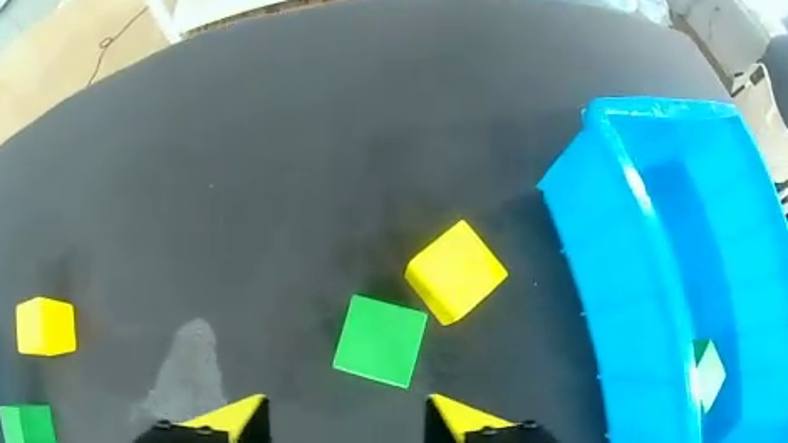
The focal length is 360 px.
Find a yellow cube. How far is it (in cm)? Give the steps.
Location: (453, 269)
Endpoints: (430, 244), (478, 302)
Span in the image = √((478 − 430)² + (302 − 244)²) = 75 px
True span ≈ 2.9 cm
Distance from the camera = focal length × true span ÷ span in the image = 360 × 2.9 ÷ 75 = 13.9 cm
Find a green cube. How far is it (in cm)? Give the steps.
Location: (383, 341)
Endpoints: (340, 330), (418, 352)
Span in the image = √((418 − 340)² + (352 − 330)²) = 81 px
True span ≈ 2.9 cm
Distance from the camera = focal length × true span ÷ span in the image = 360 × 2.9 ÷ 81 = 12.9 cm
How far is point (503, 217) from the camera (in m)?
0.17
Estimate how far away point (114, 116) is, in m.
0.20
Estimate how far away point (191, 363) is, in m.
0.16
